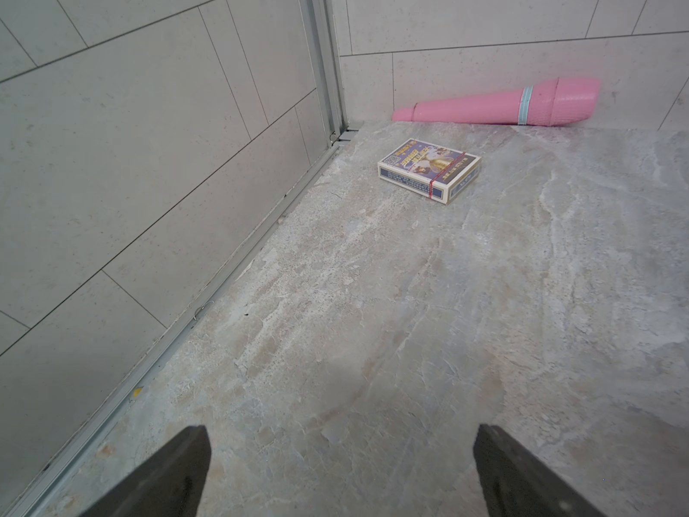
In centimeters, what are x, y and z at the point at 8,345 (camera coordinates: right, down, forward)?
(-23.3, 5.6, 19.7)

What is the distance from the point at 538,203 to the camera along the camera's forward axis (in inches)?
10.09

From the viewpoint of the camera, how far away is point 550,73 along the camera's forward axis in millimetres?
334

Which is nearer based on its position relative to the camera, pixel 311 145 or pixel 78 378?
pixel 78 378

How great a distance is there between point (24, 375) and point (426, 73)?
49.4 cm

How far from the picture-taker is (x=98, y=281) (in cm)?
23.9

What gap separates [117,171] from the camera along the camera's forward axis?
0.239 meters

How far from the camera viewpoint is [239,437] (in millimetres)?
172

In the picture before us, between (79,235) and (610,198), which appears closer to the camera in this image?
(79,235)

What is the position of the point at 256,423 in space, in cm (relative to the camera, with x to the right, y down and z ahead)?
(-5.5, 9.6, 17.6)

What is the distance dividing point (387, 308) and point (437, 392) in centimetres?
6.4

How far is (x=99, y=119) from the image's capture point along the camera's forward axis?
223 millimetres

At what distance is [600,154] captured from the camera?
284 mm

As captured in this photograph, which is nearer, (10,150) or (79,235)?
(10,150)

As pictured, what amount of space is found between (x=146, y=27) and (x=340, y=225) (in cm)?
21.7

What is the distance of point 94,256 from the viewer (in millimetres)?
233

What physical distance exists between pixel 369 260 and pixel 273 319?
3.60 inches

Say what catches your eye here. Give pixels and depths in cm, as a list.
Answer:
- pink stick [501, 104]: 34.5 cm
- little card box [430, 169]: 29.1 cm
